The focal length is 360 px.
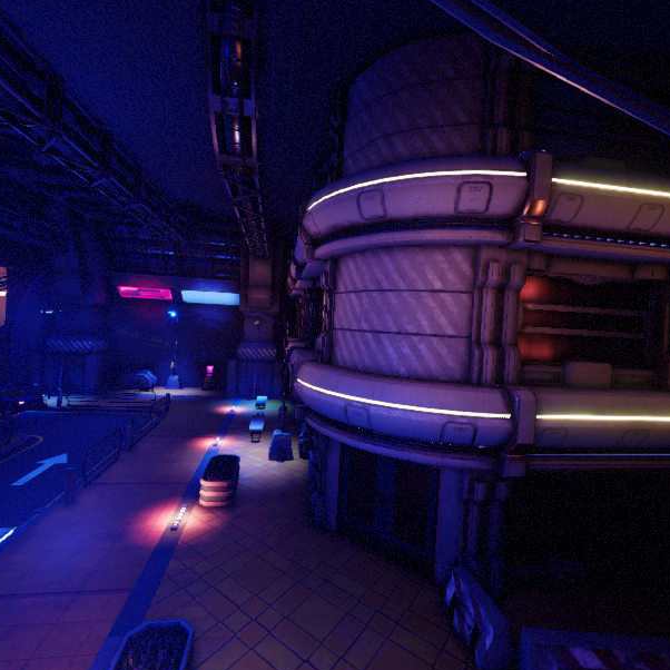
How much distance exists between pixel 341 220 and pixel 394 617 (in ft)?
28.1

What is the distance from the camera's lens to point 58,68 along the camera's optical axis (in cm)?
993

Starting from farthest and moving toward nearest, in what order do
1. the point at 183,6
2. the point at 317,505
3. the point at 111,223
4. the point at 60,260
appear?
1. the point at 111,223
2. the point at 60,260
3. the point at 317,505
4. the point at 183,6

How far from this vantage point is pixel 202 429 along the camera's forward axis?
18.5m

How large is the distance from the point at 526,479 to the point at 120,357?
2910 centimetres

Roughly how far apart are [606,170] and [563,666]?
9.04 m

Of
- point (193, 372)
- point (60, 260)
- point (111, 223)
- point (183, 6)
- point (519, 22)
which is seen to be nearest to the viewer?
point (519, 22)

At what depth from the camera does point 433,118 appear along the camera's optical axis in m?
7.98

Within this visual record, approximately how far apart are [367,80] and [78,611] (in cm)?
1334

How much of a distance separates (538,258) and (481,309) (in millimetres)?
1809

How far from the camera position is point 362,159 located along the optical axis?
9075mm

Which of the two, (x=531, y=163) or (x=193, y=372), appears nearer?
(x=531, y=163)

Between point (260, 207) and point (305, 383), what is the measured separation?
7.44m

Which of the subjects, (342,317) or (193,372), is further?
(193,372)

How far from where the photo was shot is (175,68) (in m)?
9.73

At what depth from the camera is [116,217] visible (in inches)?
854

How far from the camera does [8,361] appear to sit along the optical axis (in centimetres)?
2548

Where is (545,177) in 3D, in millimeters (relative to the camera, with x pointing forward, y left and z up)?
(6831, -4031, 3015)

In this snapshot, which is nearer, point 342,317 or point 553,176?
point 553,176

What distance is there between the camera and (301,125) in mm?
12281

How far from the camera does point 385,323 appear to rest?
8.45m

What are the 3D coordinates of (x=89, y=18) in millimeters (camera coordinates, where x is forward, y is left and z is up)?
(8165, 5774, 7447)

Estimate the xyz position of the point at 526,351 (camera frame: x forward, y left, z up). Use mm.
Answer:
(8440, -4501, -376)
